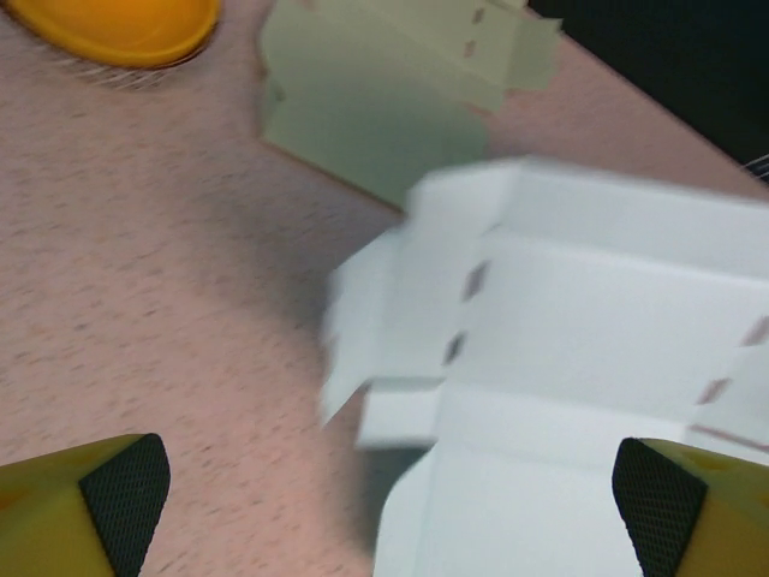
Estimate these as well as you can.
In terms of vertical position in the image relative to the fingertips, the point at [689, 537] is further down.
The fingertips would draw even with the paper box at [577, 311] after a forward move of 5.5 inches.
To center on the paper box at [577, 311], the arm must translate right.
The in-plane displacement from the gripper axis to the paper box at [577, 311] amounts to 3.7 inches right and 1.8 inches down.
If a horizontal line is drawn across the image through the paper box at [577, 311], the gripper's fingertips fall below it.
